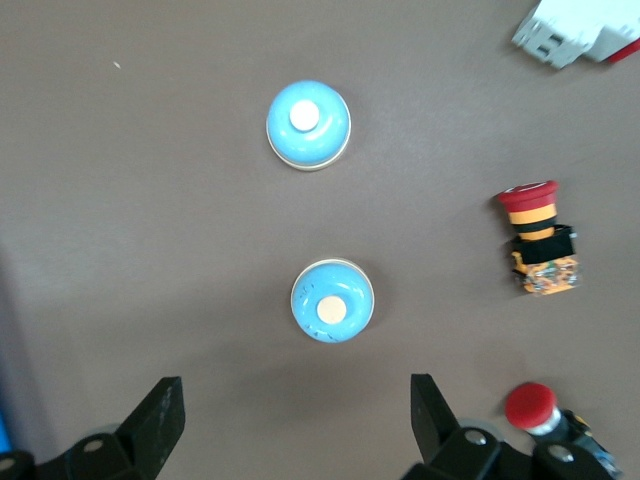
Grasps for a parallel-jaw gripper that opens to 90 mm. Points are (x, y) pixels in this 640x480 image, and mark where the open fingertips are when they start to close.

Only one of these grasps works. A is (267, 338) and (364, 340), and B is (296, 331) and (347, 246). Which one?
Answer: B

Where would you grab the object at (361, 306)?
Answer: [[280, 286], [386, 307]]

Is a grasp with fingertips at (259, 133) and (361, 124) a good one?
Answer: Yes

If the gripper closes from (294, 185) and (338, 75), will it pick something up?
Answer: Yes

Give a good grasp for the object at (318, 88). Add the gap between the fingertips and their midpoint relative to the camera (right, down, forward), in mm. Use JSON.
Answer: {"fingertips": [[261, 153], [359, 103]], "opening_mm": 82, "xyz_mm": [-9, -84, 289]}

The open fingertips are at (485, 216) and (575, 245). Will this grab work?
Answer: Yes

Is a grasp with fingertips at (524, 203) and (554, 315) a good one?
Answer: No

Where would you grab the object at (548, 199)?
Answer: [[492, 246], [573, 227]]

